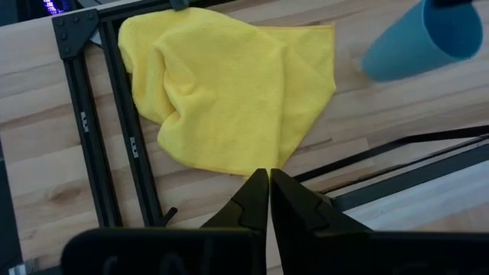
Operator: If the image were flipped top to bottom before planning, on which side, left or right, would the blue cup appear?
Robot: Right.
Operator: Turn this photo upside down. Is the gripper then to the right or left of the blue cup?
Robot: Right.
